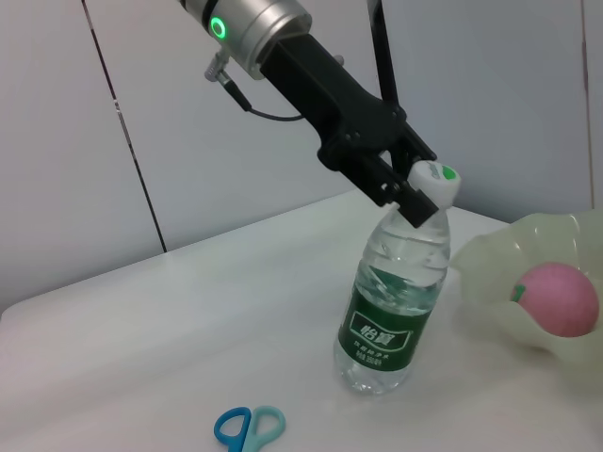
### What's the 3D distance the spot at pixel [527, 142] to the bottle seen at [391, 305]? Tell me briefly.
That's roughly 13.9 inches.

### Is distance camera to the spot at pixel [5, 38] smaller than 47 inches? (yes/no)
Yes.

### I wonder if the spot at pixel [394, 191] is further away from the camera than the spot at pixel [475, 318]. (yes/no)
No.

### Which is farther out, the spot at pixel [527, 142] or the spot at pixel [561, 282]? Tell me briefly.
The spot at pixel [527, 142] is the farther one.

